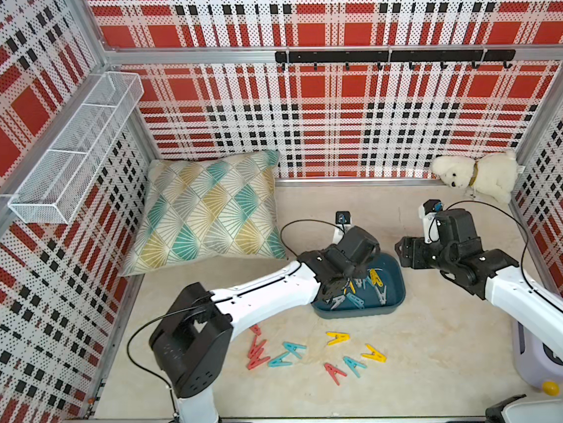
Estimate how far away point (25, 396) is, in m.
0.686
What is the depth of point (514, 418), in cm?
62.2
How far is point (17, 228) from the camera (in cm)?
67.6
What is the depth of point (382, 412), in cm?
79.5
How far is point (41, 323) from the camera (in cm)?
72.7
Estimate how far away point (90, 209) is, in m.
0.887
